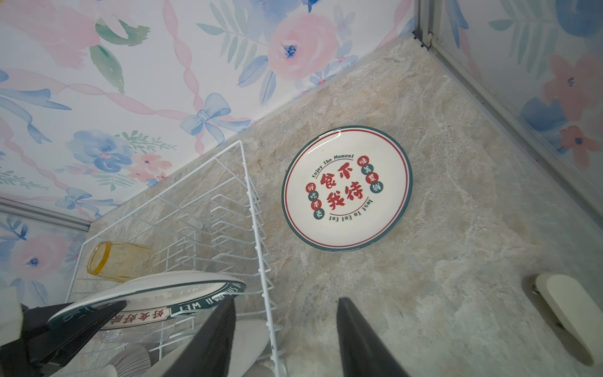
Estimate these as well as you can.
<question>Quick check: fingertips to the lettered plate seen at (345,188), along the approach axis, how far?</question>
<answer>About 23.7 centimetres.</answer>
<question>You're trying to reach the lettered plate seen at (345,188). Move left or right?</question>
<answer>Right.</answer>
